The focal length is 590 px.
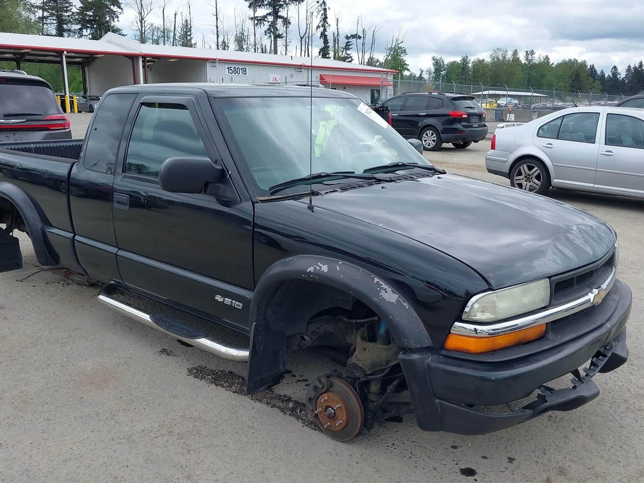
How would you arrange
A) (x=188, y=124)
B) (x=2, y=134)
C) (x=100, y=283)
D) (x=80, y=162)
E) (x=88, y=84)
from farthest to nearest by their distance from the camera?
(x=88, y=84), (x=2, y=134), (x=100, y=283), (x=80, y=162), (x=188, y=124)

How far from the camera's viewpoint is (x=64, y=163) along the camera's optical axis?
4611 mm

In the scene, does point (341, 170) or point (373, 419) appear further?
point (341, 170)

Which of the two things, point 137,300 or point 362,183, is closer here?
point 362,183

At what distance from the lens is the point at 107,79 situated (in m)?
44.0

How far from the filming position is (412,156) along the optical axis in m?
4.30

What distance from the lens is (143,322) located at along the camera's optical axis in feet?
13.1

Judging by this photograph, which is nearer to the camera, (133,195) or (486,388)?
(486,388)

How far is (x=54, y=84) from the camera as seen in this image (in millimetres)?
61686

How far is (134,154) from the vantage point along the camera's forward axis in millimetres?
4011

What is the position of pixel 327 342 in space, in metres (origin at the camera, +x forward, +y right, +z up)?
(3.55, 0.03, -0.61)

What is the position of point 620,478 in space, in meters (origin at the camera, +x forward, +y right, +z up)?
(2.90, 1.48, -1.18)

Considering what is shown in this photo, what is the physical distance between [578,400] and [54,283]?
4.86 metres

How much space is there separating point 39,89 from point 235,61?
105 ft

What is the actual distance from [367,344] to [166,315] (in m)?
1.91

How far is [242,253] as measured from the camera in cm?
330

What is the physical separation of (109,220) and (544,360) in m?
3.01

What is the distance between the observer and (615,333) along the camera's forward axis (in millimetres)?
3095

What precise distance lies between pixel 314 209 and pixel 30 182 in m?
3.03

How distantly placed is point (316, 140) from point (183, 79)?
137 feet

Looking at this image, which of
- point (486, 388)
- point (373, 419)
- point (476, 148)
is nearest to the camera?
point (486, 388)

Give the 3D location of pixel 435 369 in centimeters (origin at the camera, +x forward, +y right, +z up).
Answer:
(253, 49, -56)

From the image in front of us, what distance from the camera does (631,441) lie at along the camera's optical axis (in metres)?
3.22
